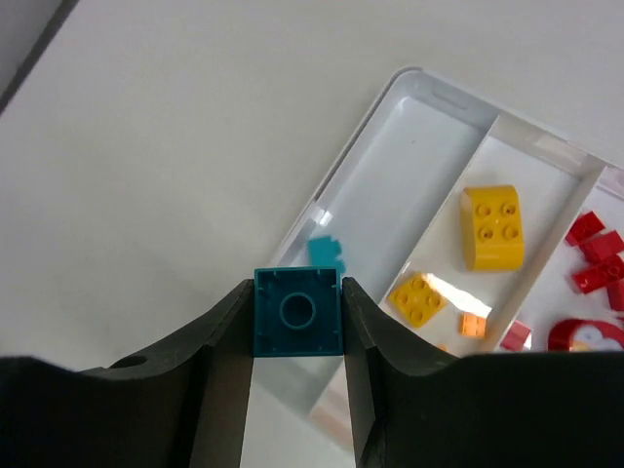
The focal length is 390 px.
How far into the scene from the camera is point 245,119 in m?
0.359

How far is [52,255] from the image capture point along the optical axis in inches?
14.81

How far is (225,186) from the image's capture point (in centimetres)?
35.2

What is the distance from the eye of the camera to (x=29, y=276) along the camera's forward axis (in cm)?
37.7

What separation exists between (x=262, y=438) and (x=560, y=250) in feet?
0.903

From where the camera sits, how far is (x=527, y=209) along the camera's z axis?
0.972 ft

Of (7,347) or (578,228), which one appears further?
(7,347)

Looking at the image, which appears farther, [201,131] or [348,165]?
[201,131]

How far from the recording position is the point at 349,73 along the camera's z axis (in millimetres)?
347

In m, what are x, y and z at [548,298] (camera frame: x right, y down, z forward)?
(0.174, 0.046, 0.283)

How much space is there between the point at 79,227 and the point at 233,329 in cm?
34.6

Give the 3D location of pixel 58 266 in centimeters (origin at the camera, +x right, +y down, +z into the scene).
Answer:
(-25.0, 2.9, 37.3)

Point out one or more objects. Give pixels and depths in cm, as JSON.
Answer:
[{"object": "teal square brick", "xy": [297, 314], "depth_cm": 14.4}]

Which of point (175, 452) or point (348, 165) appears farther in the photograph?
point (348, 165)

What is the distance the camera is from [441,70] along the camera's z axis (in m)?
0.331

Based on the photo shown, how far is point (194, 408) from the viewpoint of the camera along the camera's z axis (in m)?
0.068

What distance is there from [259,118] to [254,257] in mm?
130

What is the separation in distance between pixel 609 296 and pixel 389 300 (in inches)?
6.13
